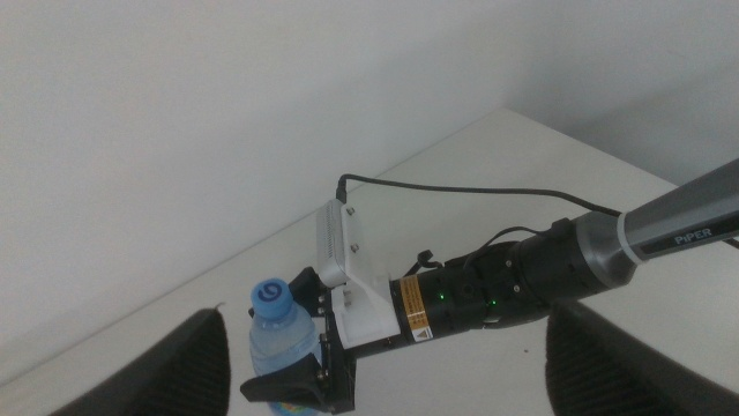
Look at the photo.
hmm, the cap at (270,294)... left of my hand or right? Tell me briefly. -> With the gripper as reference, the cap at (270,294) sits to the left.
